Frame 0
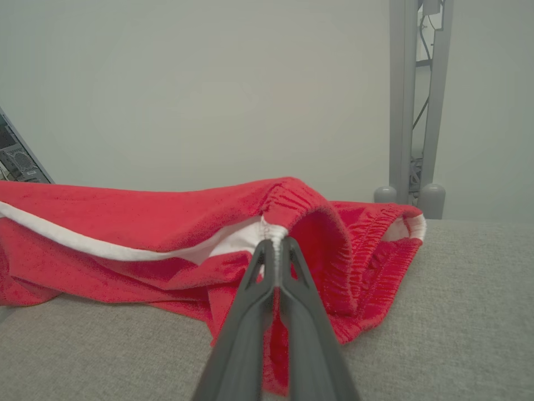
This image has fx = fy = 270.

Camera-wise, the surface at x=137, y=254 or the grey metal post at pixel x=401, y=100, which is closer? the surface at x=137, y=254
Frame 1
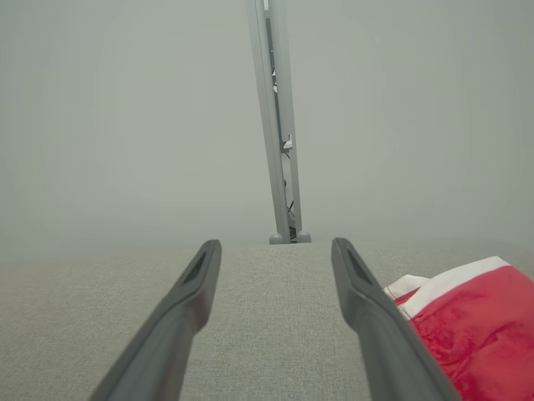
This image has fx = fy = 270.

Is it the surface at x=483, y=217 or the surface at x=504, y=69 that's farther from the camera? the surface at x=483, y=217
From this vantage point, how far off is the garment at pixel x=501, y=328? 18.5 cm
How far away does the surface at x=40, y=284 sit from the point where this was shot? 44.6 cm
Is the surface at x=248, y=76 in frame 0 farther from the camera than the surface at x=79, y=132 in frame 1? no
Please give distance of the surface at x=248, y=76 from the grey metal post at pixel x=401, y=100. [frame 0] 26.0 cm
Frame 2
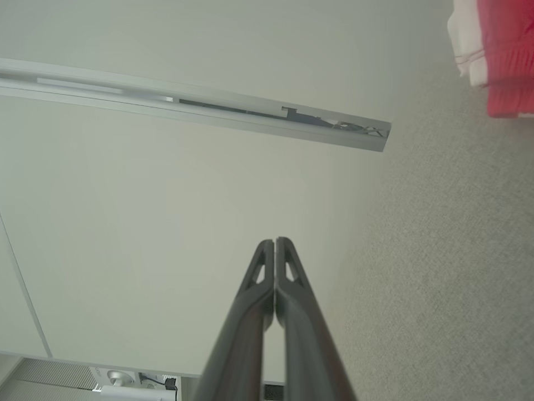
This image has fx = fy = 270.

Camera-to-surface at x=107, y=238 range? 75.4 cm
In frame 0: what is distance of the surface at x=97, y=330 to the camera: 20.3 cm
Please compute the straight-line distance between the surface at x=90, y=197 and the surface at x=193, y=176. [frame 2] 26.8 cm
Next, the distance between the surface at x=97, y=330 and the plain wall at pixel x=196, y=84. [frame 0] 47.8 cm
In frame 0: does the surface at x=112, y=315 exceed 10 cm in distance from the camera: yes
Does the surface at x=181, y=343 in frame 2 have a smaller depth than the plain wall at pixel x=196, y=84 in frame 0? no
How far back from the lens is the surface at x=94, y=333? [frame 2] 90.2 cm
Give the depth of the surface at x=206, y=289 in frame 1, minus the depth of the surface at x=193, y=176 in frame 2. -62.0 cm
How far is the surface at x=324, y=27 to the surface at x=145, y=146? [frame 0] 49.2 cm
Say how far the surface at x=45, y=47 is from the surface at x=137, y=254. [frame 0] 76.9 cm
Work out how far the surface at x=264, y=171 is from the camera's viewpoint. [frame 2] 70.5 cm
